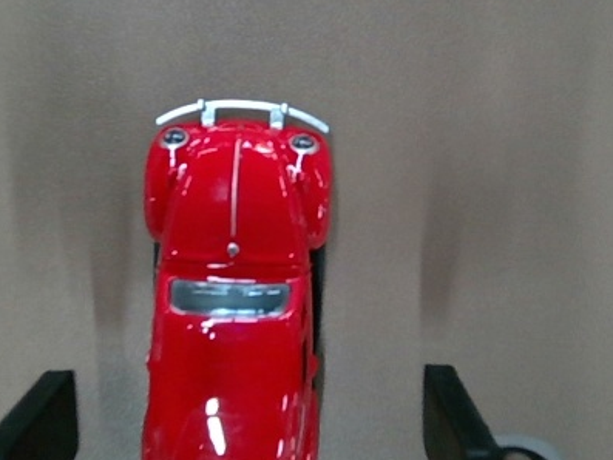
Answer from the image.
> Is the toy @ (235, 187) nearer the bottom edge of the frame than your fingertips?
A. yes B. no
B
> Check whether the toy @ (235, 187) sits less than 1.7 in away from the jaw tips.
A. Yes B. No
B
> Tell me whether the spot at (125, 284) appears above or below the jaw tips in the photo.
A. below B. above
B
